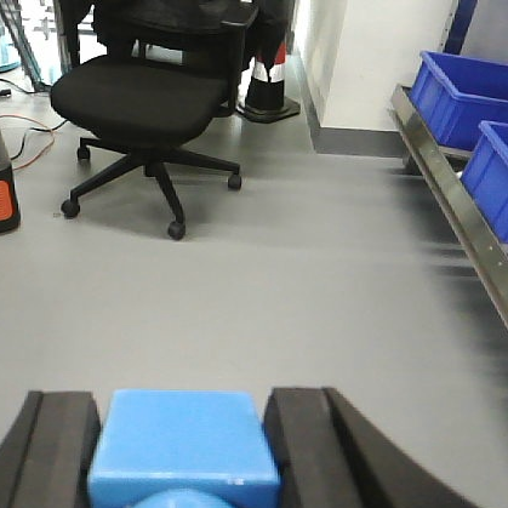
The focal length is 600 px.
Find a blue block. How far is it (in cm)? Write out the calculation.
Location: (167, 439)
Edge pixels: (94, 453), (278, 474)
Apparent span = sqrt((278 - 94)^2 + (474 - 453)^2) = 185 px
Real span: about 2.9 cm
Distance = focal length * real span / apparent span = 600 * 2.9 / 185 = 9.4 cm
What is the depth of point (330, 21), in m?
2.312
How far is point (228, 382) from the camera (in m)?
1.501
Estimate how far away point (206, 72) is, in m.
2.006
